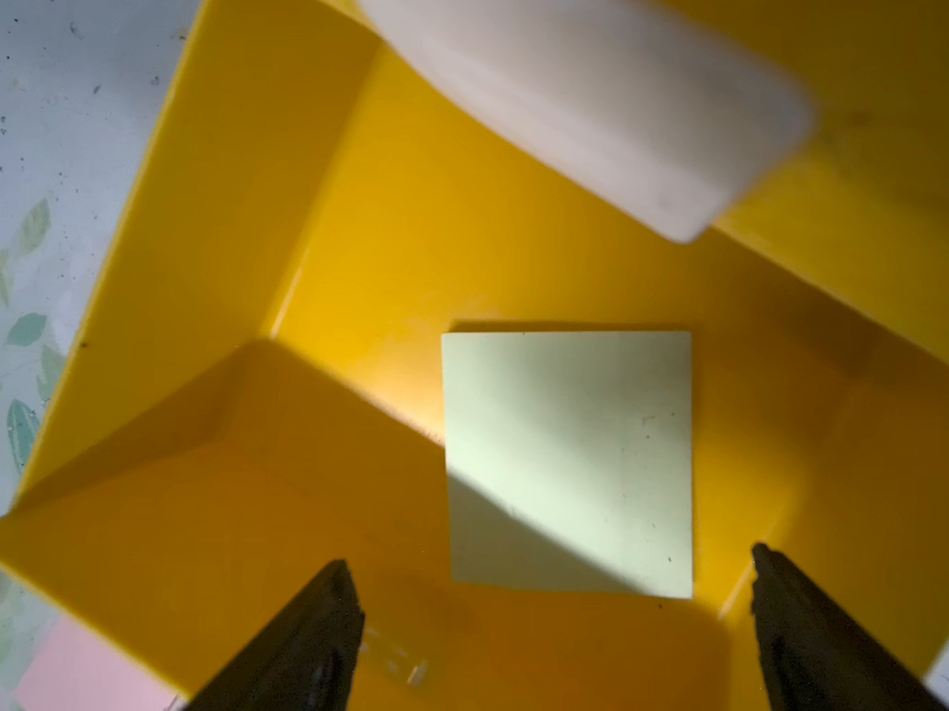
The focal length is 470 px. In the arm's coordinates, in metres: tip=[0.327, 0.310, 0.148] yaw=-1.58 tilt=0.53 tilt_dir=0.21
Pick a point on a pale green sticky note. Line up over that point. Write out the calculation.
Pale green sticky note: pixel (566, 407)
Going straight down, the gripper lands at: (566, 490)
Gap right in the image ≈ 0.000 m
Gap up in the image ≈ 0.024 m
Image right, in the arm's axes = (cos(yaw), sin(yaw)) = (cos(-1.58), sin(-1.58)) = (-0.009, -1.000)
Image up, in the arm's axes = (-sin(yaw), cos(yaw)) = (1.000, -0.009)
Move = gap right × image right + gap up × image up = 0.000 × (-0.009, -1.000) + 0.024 × (1.000, -0.009) = (0.024, 0.000) m
Target = tip + move = (0.327, 0.310) + (0.024, 0.000) = (0.351, 0.310) m
Distance to move = √(0.024² + 0.000²) = 0.024 m
Lined up to begin with (within 0.02 m)? 0.024 ≥ 0.02, so no
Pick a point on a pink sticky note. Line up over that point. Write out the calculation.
Pink sticky note: pixel (79, 677)
Going straight down, the gripper lands at: (566, 490)
Gap right in the image ≈ -0.274 m
Gap up in the image ≈ -0.134 m
Image right, in the arm's axes = (cos(yaw), sin(yaw)) = (cos(-1.58), sin(-1.58)) = (-0.009, -1.000)
Image up, in the arm's axes = (-sin(yaw), cos(yaw)) = (1.000, -0.009)
Move = gap right × image right + gap up × image up = -0.274 × (-0.009, -1.000) + (-0.134) × (1.000, -0.009) = (-0.132, 0.275) m
Target = tip + move = (0.327, 0.310) + (-0.132, 0.275) = (0.195, 0.585) m
Distance to move = √((-0.132)² + 0.275²) = 0.305 m
Lined up to begin with (within 0.02 m)? 0.305 ≥ 0.02, so no
